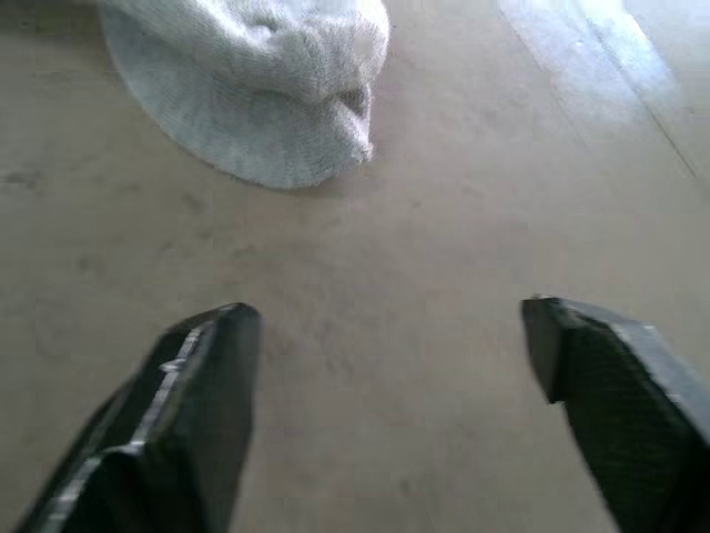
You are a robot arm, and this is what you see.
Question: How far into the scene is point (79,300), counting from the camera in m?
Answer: 0.099 m

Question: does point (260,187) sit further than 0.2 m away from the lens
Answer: no

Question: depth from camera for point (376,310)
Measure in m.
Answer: 0.113 m

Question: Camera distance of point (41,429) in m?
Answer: 0.088 m

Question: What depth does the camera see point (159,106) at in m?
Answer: 0.120 m

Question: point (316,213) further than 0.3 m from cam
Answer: no

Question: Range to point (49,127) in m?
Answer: 0.112 m

